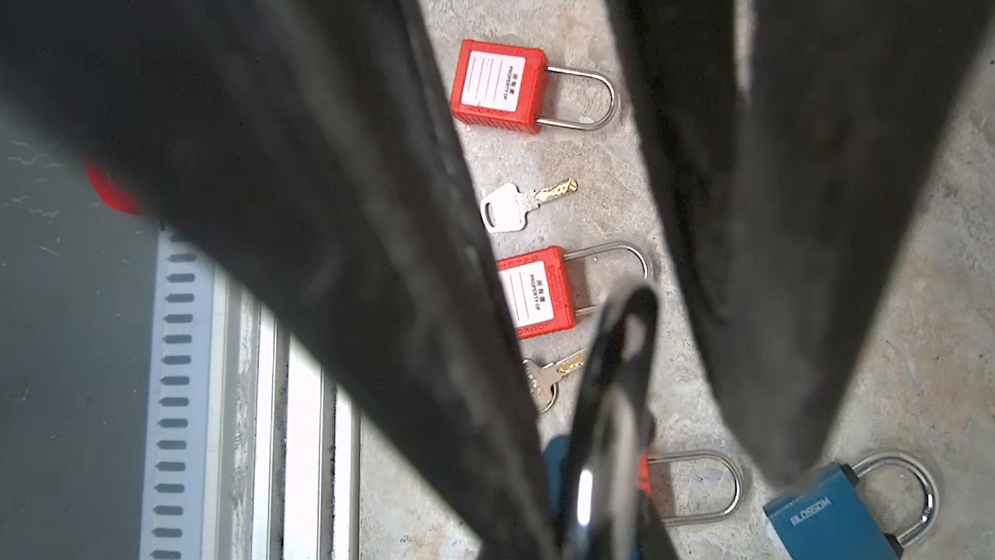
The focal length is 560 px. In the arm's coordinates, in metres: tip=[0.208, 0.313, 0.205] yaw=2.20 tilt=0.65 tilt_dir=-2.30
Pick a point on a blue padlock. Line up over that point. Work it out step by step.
Blue padlock: at (840, 549)
Going straight down, the gripper lands at: (554, 531)
Offset right in the image ≈ 0.098 m
Offset up in the image ≈ -0.060 m
Image right, in the arm's axes = (cos(yaw), sin(yaw)) = (cos(2.20), sin(2.20)) = (-0.589, 0.808)
Image up, in the arm's axes = (-sin(yaw), cos(yaw)) = (-0.808, -0.589)
Move = offset right × image right + offset up × image up = 0.098 × (-0.589, 0.808) + (-0.060) × (-0.808, -0.589) = (-0.009, 0.115) m
Goal = tip + move = (0.208, 0.313) + (-0.009, 0.115) = (0.199, 0.428) m
Length of the move = √((-0.009)² + 0.115²) = 0.115 m
Already lined up (within 0.02 m)? 0.115 ≥ 0.02, so no
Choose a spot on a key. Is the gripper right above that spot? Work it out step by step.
Key: at (509, 204)
Going straight down, the gripper lands at: (554, 531)
Offset right in the image ≈ -0.055 m
Offset up in the image ≈ 0.088 m
Image right, in the arm's axes = (cos(yaw), sin(yaw)) = (cos(2.20), sin(2.20)) = (-0.589, 0.808)
Image up, in the arm's axes = (-sin(yaw), cos(yaw)) = (-0.808, -0.589)
Move = offset right × image right + offset up × image up = -0.055 × (-0.589, 0.808) + 0.088 × (-0.808, -0.589) = (-0.039, -0.096) m
Goal = tip + move = (0.208, 0.313) + (-0.039, -0.096) = (0.169, 0.217) m
Length of the move = √((-0.039)² + (-0.096)²) = 0.104 m
Lined up (within 0.02 m)? 0.104 ≥ 0.02, so no
